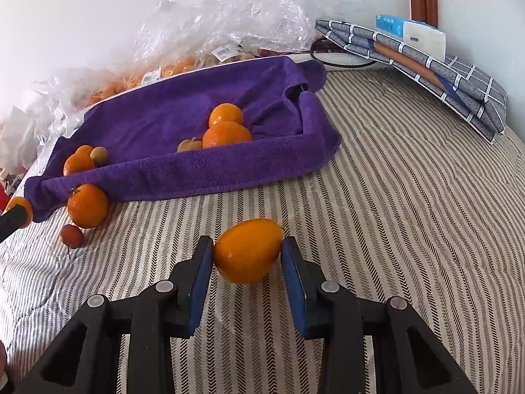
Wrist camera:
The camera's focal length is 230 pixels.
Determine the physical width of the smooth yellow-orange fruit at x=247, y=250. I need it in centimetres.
3
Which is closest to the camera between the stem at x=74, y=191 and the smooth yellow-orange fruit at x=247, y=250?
smooth yellow-orange fruit
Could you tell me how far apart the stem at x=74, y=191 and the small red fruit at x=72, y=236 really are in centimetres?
4
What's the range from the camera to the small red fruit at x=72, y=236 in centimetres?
16
